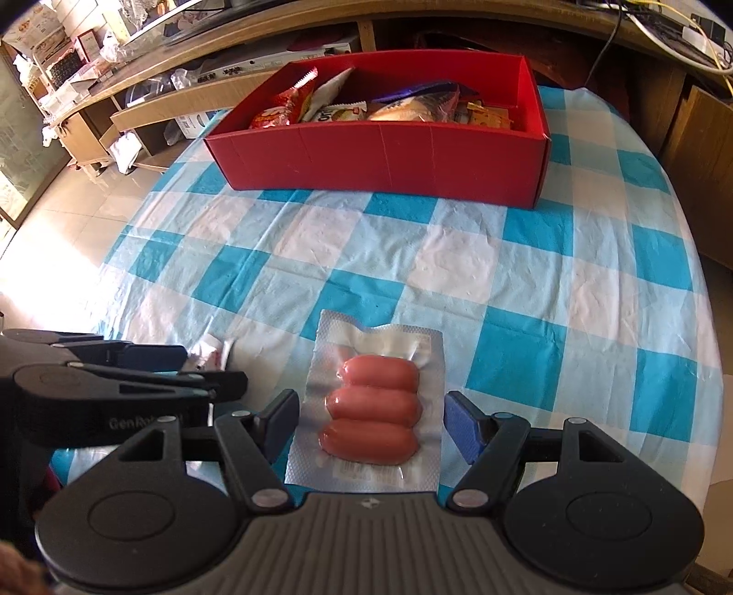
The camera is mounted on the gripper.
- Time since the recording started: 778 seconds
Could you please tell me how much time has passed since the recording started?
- 778 seconds have passed since the recording started.
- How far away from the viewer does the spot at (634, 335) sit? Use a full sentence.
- The estimated depth of the spot at (634, 335) from the camera is 177 mm.
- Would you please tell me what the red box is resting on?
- The red box is on the checked cloth.
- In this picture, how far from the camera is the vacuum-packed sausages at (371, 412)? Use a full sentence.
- The vacuum-packed sausages at (371, 412) lies at roughly 137 mm from the camera.
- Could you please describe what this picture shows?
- A black gripper is over a table with a blue and white checked cloth, with a clear pack of three sausages in front of it and a red box of packaged snacks behind.
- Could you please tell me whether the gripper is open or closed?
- It is open.
